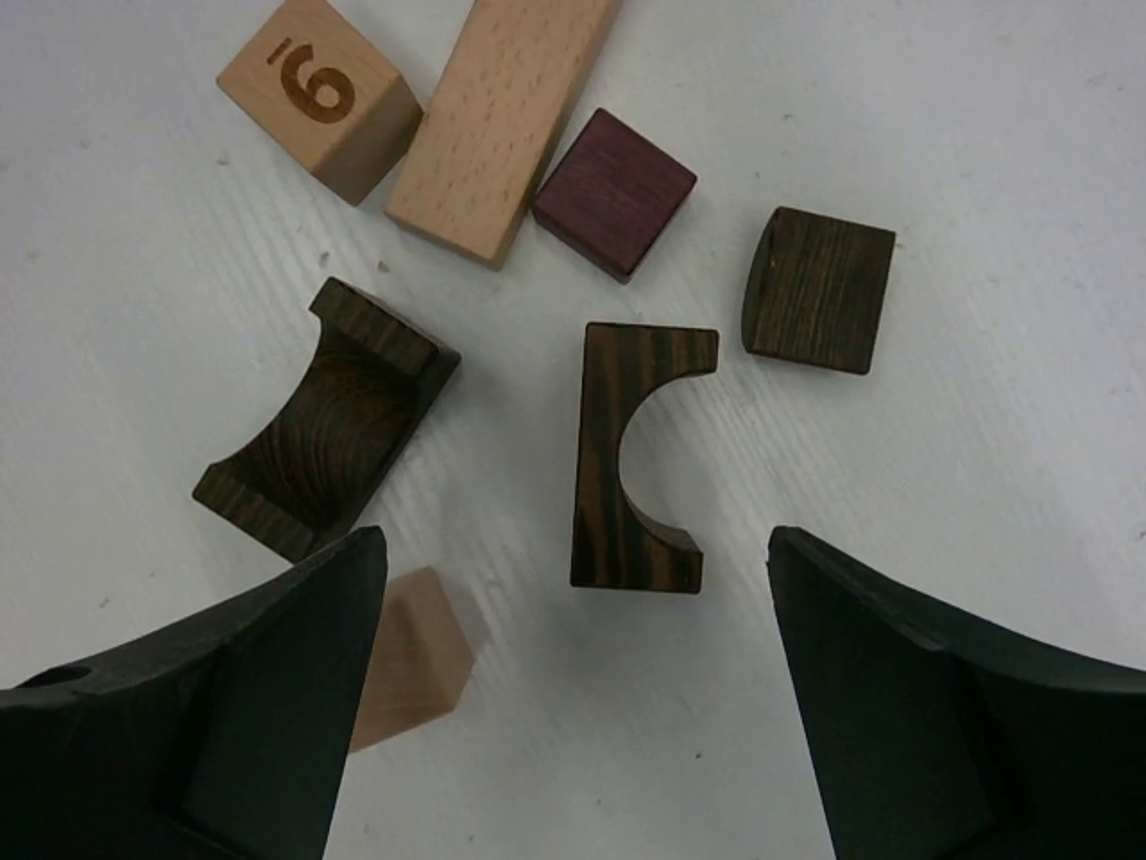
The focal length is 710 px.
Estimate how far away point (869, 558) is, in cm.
18.3
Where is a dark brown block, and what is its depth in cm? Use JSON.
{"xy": [817, 282], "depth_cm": 16.2}
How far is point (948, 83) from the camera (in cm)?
17.6
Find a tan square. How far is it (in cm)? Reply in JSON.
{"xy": [308, 79], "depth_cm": 14.9}
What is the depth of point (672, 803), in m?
0.187
